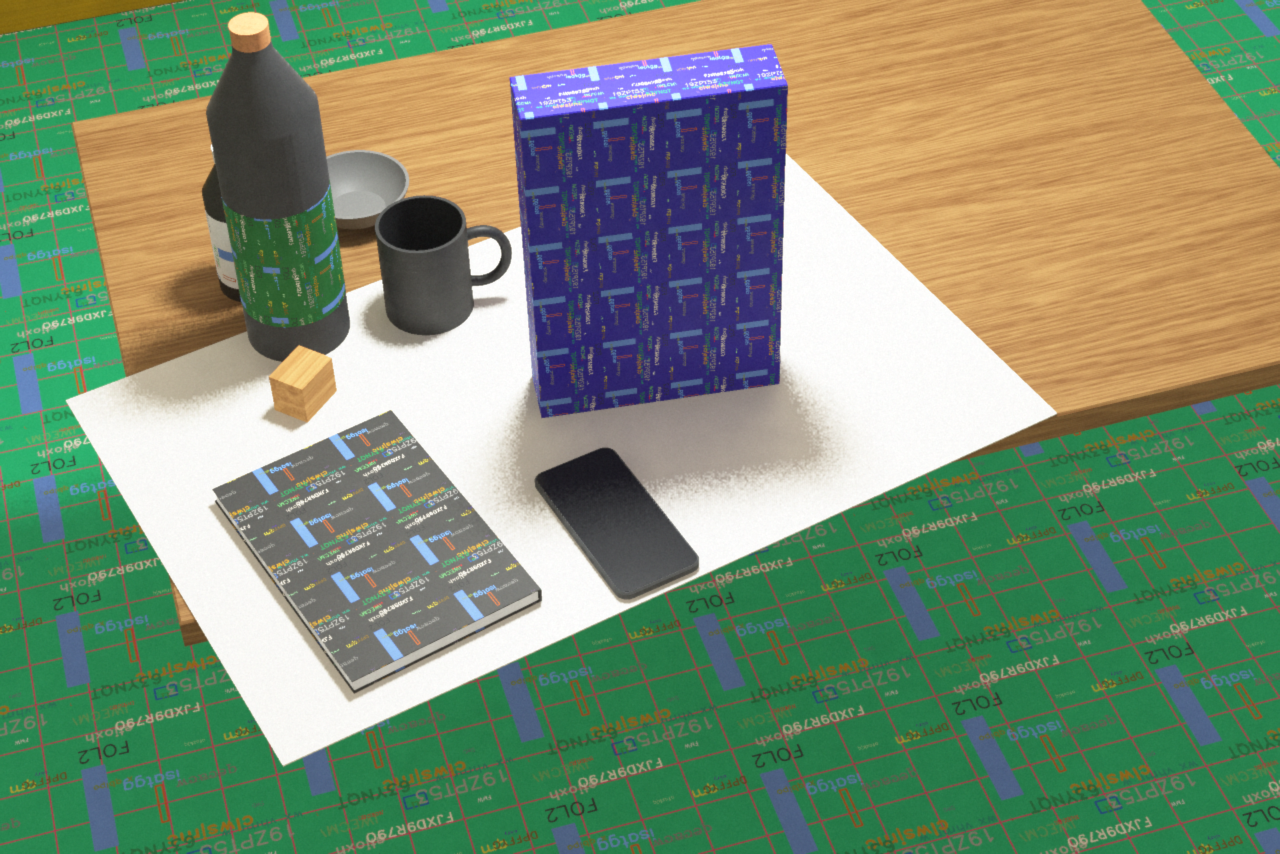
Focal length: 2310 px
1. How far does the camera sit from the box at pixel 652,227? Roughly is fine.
approximately 1.8 meters
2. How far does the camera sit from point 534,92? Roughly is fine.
approximately 1.7 meters
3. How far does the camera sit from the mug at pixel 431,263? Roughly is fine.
approximately 1.9 meters
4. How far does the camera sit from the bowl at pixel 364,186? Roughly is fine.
approximately 2.1 meters
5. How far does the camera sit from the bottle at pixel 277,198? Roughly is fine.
approximately 1.8 meters
